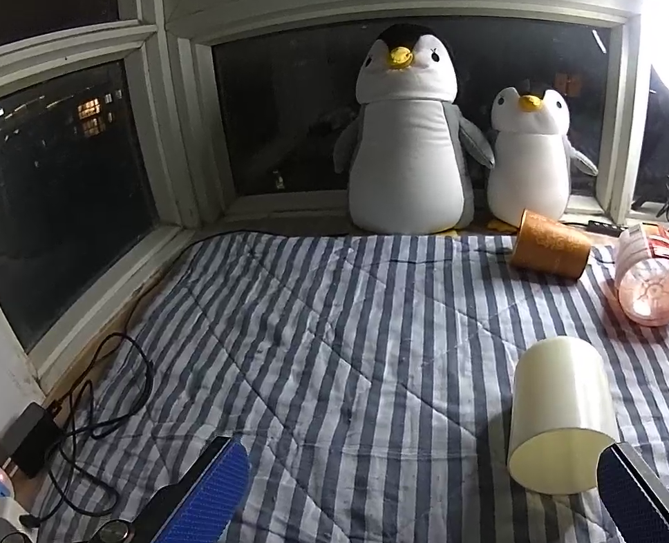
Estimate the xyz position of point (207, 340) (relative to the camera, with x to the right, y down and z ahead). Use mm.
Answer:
(-138, 70, 440)

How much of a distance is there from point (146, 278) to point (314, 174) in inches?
12.98

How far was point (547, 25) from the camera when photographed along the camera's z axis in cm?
49.6

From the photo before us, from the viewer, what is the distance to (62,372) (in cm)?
44.7

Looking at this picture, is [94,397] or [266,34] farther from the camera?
[266,34]

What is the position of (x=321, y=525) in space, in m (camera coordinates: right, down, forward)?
(-0.015, 0.165, 0.246)

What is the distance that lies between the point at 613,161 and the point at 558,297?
30.8 centimetres

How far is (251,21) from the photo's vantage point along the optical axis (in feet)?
1.869

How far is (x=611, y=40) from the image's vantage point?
0.469m

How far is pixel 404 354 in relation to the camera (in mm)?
375

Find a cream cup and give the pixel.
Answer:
(560,418)

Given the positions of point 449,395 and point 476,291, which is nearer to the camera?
point 449,395

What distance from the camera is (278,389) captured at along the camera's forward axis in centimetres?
36.2

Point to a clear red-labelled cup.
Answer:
(653, 273)

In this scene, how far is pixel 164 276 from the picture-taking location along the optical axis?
23.88 inches

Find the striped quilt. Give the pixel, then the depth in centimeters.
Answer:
(352, 363), 37.7 centimeters

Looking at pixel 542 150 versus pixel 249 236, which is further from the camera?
pixel 249 236

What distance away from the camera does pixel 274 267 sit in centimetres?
53.9

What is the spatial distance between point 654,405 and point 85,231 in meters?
0.738

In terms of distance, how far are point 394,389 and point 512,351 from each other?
0.373 ft
